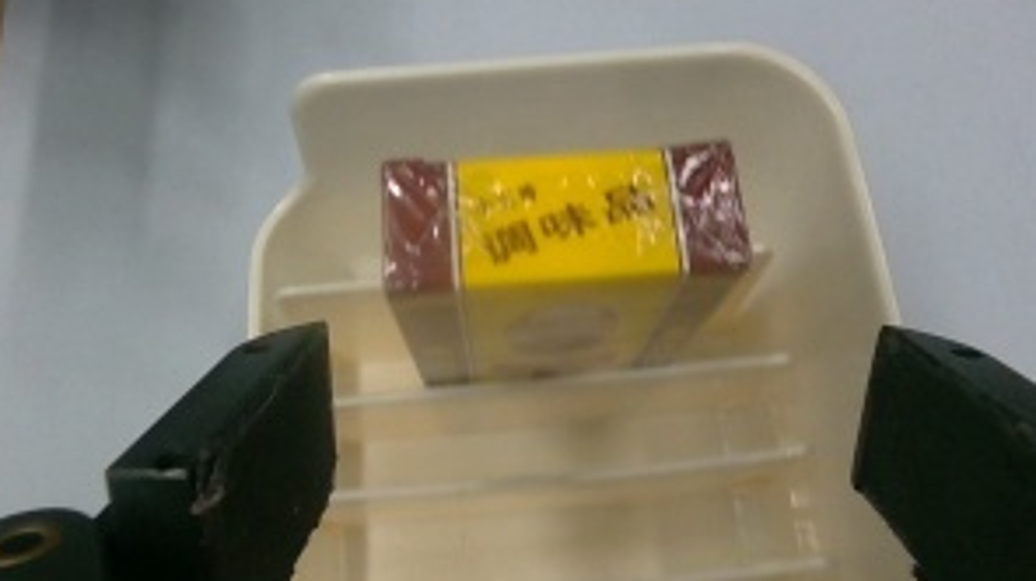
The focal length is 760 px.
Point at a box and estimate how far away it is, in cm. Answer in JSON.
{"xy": [568, 264], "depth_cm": 12.1}
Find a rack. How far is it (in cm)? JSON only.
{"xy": [831, 197], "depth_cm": 17.0}
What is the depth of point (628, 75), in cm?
17.5
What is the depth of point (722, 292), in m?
0.13
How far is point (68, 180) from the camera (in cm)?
26.3
